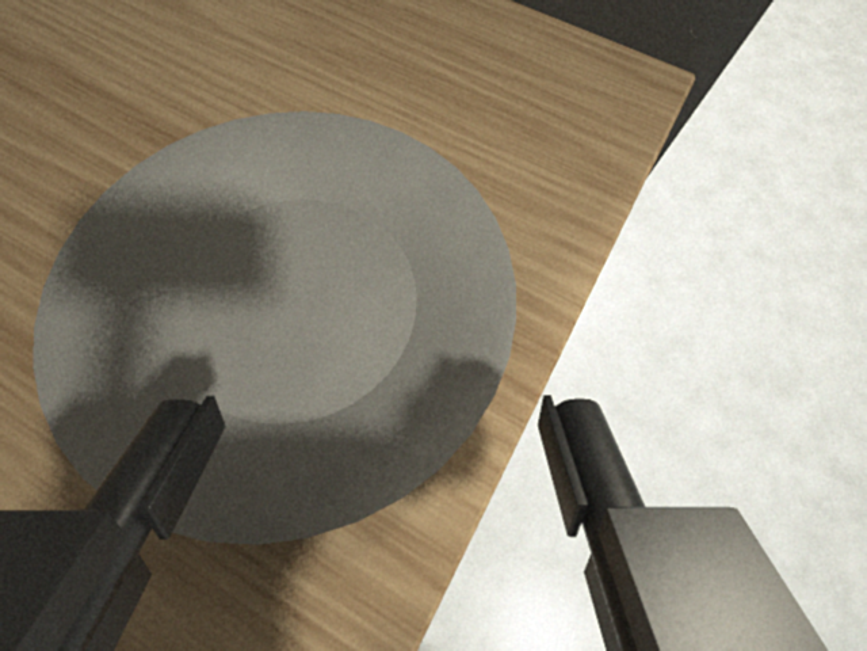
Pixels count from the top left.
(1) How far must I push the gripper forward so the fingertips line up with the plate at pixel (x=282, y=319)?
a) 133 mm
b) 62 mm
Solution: b)
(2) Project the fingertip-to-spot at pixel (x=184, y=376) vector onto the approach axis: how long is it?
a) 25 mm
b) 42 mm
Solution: b)
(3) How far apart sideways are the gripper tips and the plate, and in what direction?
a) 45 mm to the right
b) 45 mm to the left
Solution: b)
